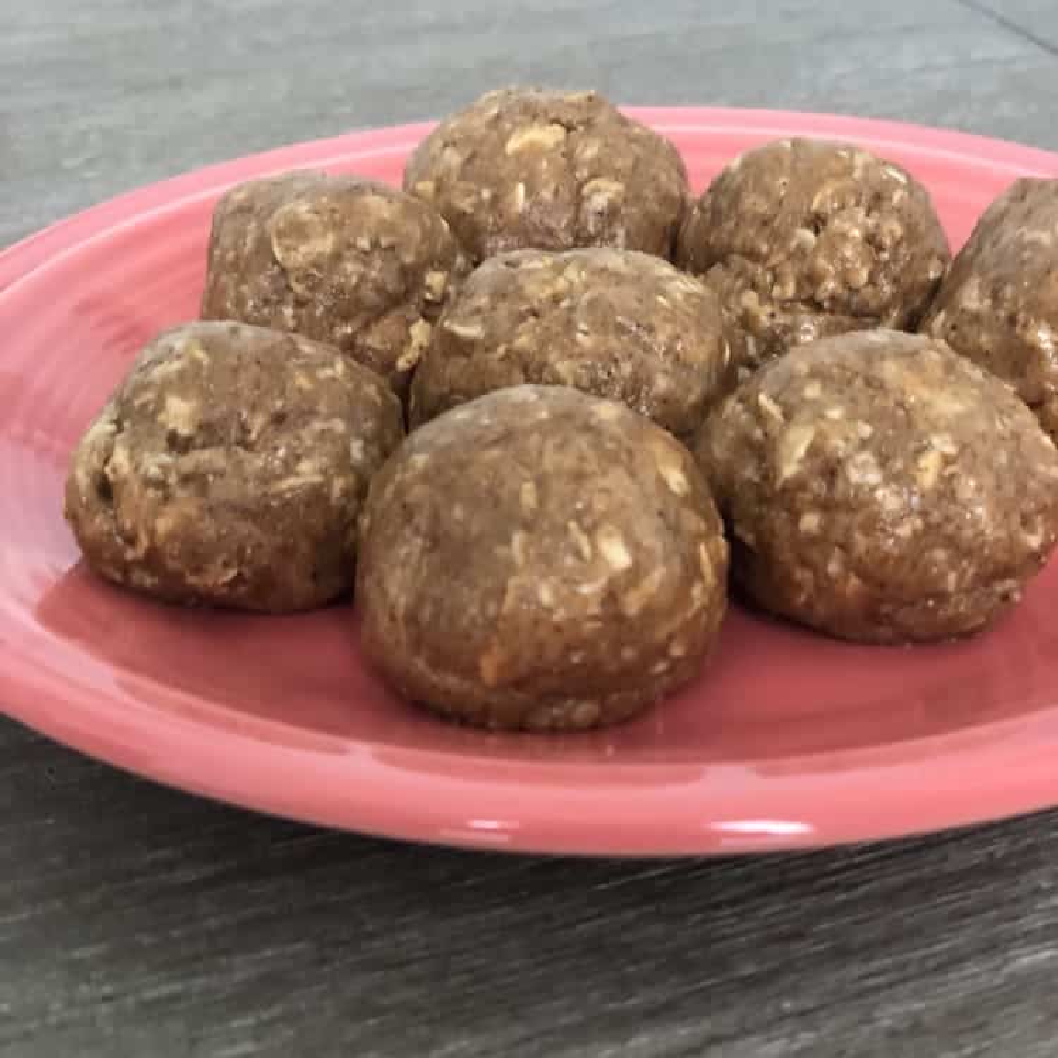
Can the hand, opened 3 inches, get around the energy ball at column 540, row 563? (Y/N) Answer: Y
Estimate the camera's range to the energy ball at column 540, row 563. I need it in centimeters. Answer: approx. 24.8 centimeters
